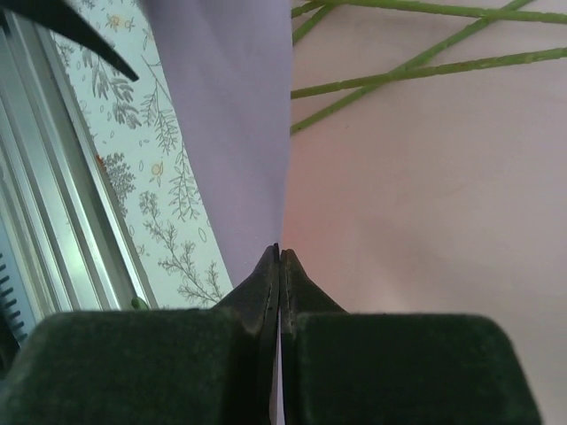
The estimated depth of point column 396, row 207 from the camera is twenty-one centimetres.
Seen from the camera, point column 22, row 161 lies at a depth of thirty-one centimetres.
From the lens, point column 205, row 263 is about twenty-five centimetres away.
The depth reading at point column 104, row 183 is twenty-eight centimetres.
